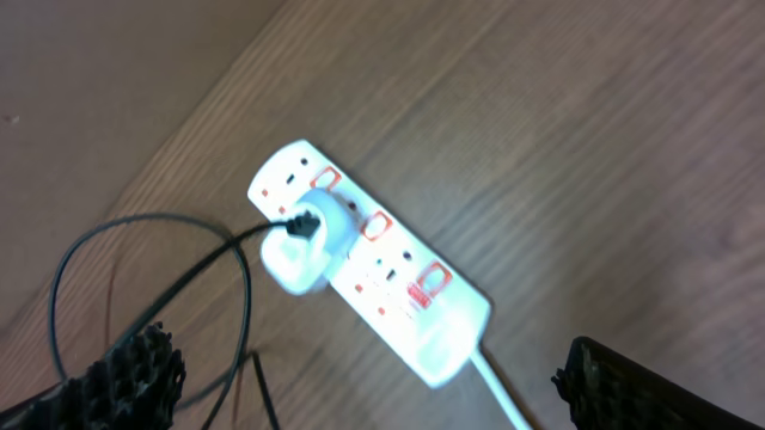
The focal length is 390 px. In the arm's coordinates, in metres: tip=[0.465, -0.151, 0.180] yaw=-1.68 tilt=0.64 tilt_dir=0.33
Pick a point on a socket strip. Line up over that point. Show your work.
Socket strip: at (421, 305)
Where the gripper would land: (457, 303)
Error right in the image: about -0.024 m
Error up in the image: about -0.002 m
Image right, in the arm's axes = (cos(yaw), sin(yaw)) = (cos(-1.68), sin(-1.68)) = (-0.109, -0.994)
Image up, in the arm's axes = (-sin(yaw), cos(yaw)) = (0.994, -0.109)
Move = error right * image right + error up * image up = -0.024 * (-0.109, -0.994) + (-0.002) * (0.994, -0.109) = (0.001, 0.024) m
New position = tip + move = (0.465, -0.151) + (0.001, 0.024) = (0.466, -0.127) m
Length of the move = sqrt(0.001^2 + 0.024^2) = 0.024 m
Lined up before the move (within 0.02 m)? 0.024 >= 0.02, so no
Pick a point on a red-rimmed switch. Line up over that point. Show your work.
Red-rimmed switch: at (378, 222)
Where the gripper would land: (457, 303)
Error right in the image: about -0.055 m
Error up in the image: about 0.054 m
Image right, in the arm's axes = (cos(yaw), sin(yaw)) = (cos(-1.68), sin(-1.68)) = (-0.109, -0.994)
Image up, in the arm's axes = (-sin(yaw), cos(yaw)) = (0.994, -0.109)
Move = error right * image right + error up * image up = -0.055 * (-0.109, -0.994) + 0.054 * (0.994, -0.109) = (0.060, 0.049) m
New position = tip + move = (0.465, -0.151) + (0.060, 0.049) = (0.525, -0.102) m
Length of the move = sqrt(0.060^2 + 0.049^2) = 0.077 m
Lined up before the move (within 0.02 m)? 0.077 >= 0.02, so no
